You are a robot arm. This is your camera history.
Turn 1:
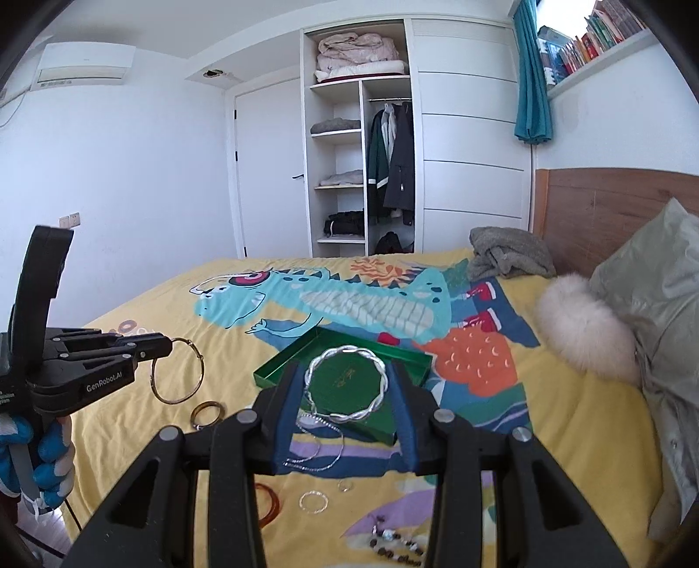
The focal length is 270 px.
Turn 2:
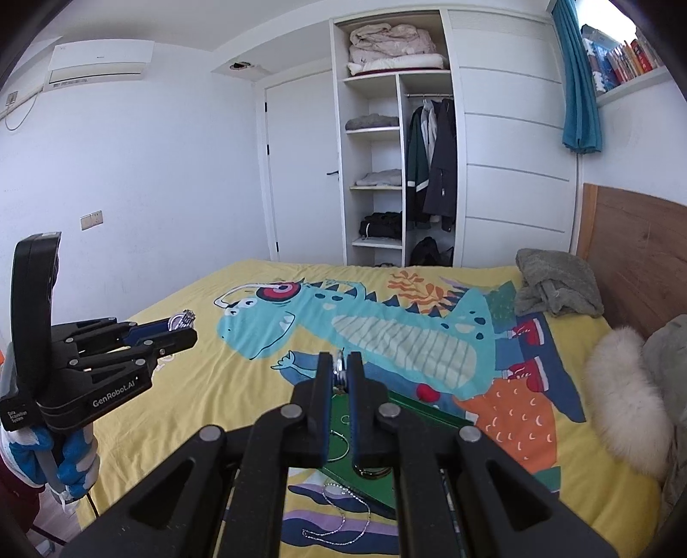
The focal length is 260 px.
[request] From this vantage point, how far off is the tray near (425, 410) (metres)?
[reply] around 0.47 metres
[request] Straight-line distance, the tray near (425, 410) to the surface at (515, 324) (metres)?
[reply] around 0.42 metres
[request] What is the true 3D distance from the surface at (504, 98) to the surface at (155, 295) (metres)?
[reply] around 2.62 metres
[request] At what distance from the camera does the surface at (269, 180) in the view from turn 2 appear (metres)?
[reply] around 2.44 metres
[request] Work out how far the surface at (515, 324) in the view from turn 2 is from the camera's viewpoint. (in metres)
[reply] around 0.65 metres
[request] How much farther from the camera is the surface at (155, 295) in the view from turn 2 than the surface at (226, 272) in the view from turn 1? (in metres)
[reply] 0.38 metres
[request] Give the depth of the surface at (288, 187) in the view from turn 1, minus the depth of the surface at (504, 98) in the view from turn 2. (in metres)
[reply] 1.37 metres
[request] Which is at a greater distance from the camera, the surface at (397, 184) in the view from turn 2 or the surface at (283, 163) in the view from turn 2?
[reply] the surface at (283, 163) in the view from turn 2
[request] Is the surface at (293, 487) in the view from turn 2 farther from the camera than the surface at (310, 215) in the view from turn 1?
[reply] no
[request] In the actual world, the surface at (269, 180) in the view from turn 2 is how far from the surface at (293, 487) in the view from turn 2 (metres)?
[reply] around 2.61 metres
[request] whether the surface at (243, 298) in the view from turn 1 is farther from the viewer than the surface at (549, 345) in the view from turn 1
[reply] yes
